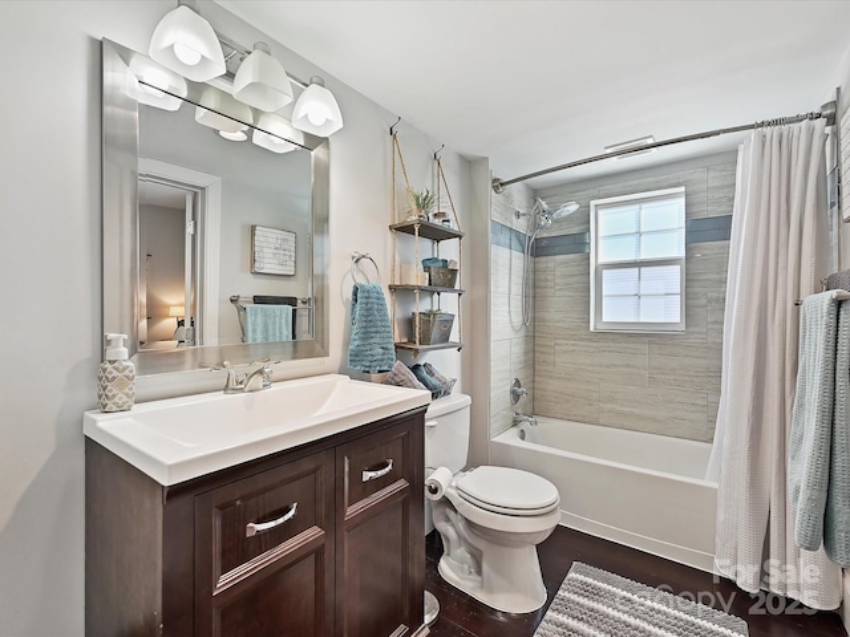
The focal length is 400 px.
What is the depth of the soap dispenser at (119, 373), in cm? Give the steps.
Opposite edges: (116, 333), (116, 412)
Physical size ≈ 20.6 cm
Size in pixels = 412 − 333 = 79 px
Distance from the camera = focal length × physical size / size in pixels = 400 × 20.6 / 79 = 104.3 cm
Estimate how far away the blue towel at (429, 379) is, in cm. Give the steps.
Opposite edges: (416, 363), (443, 396)
Physical size ≈ 21.5 cm
Size in pixels = √((443 − 416)² + (396 − 363)²) = 43 px
Distance from the camera = focal length × physical size / size in pixels = 400 × 21.5 / 43 = 200.0 cm
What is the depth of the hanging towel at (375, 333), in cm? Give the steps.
Opposite edges: (372, 283), (371, 373)
Physical size ≈ 39.1 cm
Size in pixels = √((372 − 371)² + (373 − 283)²) = 90 px
Distance from the camera = focal length × physical size / size in pixels = 400 × 39.1 / 90 = 173.8 cm
